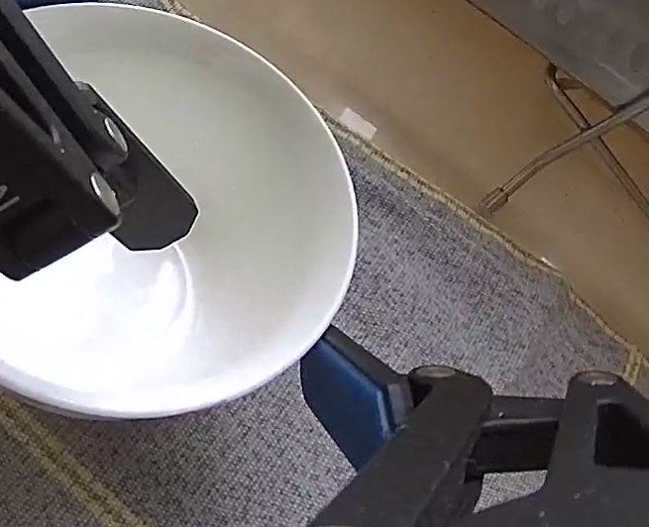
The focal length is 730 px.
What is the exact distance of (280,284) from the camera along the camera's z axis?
0.153 metres

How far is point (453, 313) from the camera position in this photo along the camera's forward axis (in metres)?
0.238

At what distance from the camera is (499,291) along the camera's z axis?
0.249 metres

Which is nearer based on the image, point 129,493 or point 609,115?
point 129,493

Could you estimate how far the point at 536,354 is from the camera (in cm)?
24.0

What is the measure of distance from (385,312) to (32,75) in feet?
0.486

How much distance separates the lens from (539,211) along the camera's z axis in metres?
0.279

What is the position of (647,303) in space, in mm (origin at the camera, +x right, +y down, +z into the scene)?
(132, 20, 278)

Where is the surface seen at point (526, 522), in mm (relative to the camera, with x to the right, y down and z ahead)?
(20, 25, 66)

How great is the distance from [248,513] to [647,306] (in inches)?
7.15

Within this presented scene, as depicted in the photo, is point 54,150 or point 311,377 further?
point 311,377

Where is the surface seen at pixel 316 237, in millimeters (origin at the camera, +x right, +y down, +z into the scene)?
(-2, -5, 155)

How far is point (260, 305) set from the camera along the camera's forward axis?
153 mm

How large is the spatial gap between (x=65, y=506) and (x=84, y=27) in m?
0.116

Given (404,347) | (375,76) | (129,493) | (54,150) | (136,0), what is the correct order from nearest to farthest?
(54,150) → (129,493) → (404,347) → (136,0) → (375,76)

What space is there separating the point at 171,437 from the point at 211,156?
0.073 meters

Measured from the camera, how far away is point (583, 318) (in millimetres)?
259

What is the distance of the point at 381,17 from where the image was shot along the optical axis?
1.026 ft

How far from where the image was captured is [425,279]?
240 millimetres

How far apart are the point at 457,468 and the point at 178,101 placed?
11.8 centimetres

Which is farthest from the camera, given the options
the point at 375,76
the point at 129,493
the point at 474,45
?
the point at 474,45

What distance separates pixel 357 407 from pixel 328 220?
49 millimetres

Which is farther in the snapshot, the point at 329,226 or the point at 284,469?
the point at 284,469
